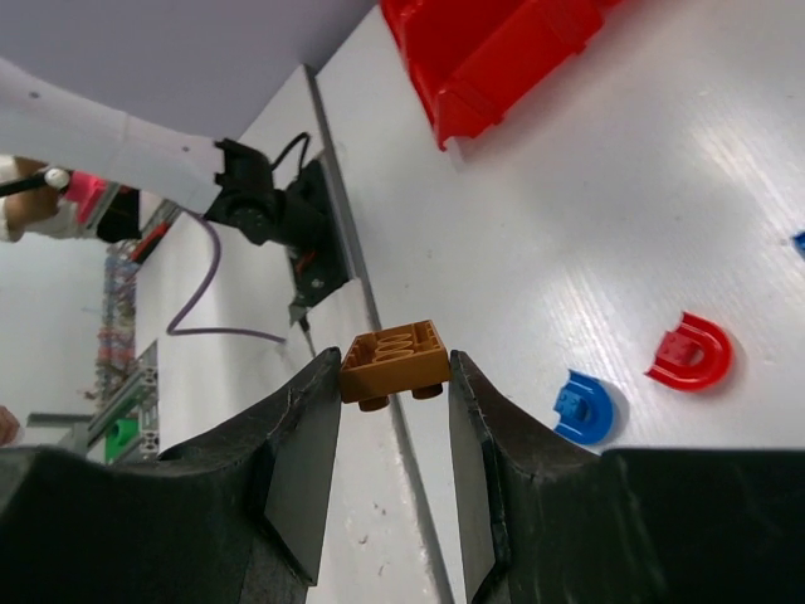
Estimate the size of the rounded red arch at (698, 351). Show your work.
Real size ~ 4.7 cm
Edge pixels: (679, 391), (712, 323)
Apparent size = sqrt((712 - 679)**2 + (391 - 323)**2) = 76 px
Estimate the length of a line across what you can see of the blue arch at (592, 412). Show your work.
Real size ~ 4.0 cm
Edge pixels: (556, 400), (614, 420)
Apparent size = sqrt((614 - 556)**2 + (420 - 400)**2) = 61 px
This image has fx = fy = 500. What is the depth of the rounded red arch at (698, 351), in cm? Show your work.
Depth = focal length * real size / apparent size = 500 * 4.7 / 76 = 30.9 cm
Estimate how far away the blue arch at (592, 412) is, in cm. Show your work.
Depth = focal length * real size / apparent size = 500 * 4.0 / 61 = 32.8 cm
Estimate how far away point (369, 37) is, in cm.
65.1
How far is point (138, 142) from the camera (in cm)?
44.3
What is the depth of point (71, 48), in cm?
64.5
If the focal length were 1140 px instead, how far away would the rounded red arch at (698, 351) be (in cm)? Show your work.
Depth = focal length * real size / apparent size = 1140 * 4.7 / 76 = 70.5 cm
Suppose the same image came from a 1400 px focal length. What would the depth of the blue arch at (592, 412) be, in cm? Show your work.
Depth = focal length * real size / apparent size = 1400 * 4.0 / 61 = 91.8 cm
